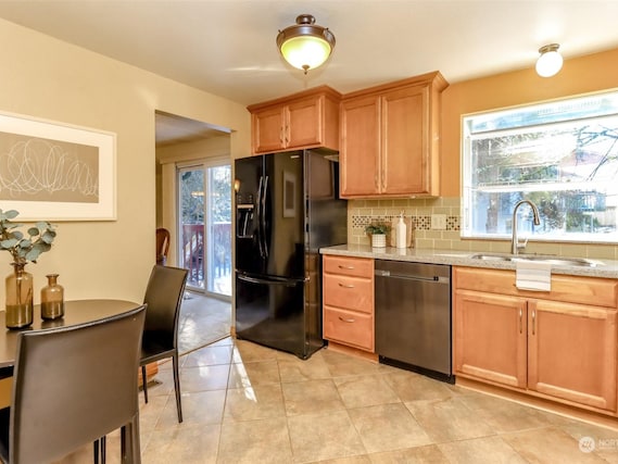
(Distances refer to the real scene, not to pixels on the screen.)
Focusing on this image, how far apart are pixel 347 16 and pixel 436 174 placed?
1470mm

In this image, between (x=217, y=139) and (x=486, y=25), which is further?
(x=217, y=139)

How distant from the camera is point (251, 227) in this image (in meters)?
3.13

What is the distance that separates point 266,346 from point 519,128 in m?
2.86

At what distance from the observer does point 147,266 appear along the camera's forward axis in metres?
2.64

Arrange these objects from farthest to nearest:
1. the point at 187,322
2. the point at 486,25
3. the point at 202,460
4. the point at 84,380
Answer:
the point at 187,322, the point at 486,25, the point at 202,460, the point at 84,380

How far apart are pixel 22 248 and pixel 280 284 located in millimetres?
1822

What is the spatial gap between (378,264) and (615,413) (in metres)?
1.60

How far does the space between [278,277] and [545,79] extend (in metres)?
2.61

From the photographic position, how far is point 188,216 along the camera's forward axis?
206 inches

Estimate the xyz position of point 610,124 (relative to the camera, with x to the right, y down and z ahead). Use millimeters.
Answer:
(2120, -755, 2331)

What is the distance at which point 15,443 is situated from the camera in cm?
107

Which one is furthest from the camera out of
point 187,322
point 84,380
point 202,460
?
point 187,322

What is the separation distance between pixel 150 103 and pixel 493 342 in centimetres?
306

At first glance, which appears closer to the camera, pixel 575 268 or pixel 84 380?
pixel 84 380

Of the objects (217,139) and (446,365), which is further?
(217,139)

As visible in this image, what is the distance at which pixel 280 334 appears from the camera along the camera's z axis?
119 inches

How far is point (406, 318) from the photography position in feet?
8.41

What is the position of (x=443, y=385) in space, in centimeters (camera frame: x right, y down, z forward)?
(98, 111, 242)

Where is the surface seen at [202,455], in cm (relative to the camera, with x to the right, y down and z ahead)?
(-54, 114, 171)

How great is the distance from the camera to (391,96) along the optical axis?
2.87m

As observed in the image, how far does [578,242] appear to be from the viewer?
7.81 ft

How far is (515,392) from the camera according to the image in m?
2.21
